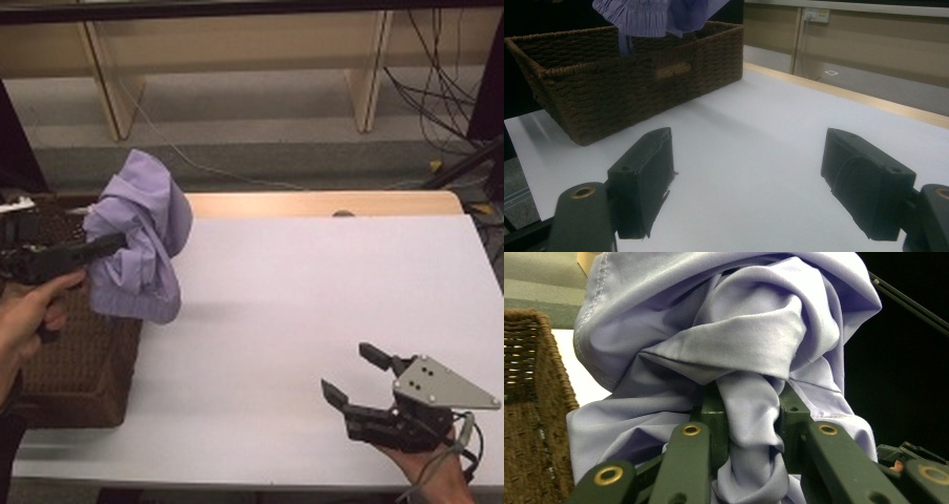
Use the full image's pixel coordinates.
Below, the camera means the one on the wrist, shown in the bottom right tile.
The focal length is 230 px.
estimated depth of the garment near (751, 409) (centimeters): 7.9
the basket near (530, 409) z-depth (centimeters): 27.6
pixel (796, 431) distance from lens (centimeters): 7.7
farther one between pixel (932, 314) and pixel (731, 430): pixel (932, 314)
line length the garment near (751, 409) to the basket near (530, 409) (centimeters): 31.8
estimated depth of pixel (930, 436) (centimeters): 97.4
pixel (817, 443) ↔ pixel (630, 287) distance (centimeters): 8.5
